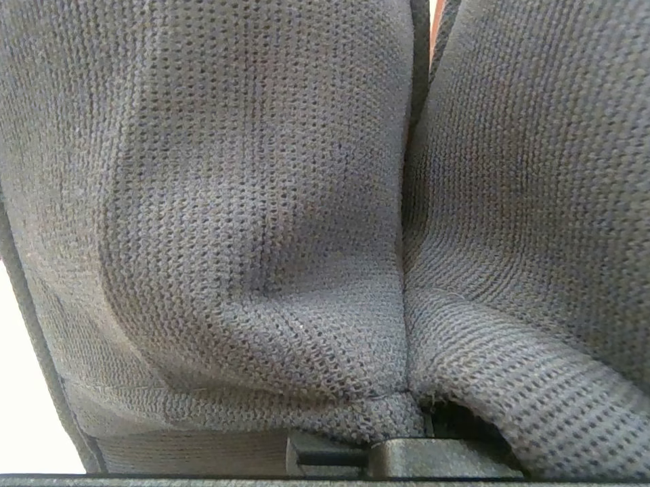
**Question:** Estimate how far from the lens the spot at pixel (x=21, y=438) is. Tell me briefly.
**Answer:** That's 0.725 m.

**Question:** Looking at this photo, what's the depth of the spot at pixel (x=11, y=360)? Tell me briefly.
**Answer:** Around 0.823 m.

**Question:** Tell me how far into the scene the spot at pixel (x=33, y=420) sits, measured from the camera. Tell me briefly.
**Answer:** Somewhere near 0.747 m.

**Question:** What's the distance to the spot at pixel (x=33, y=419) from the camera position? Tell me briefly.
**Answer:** 0.749 m from the camera.

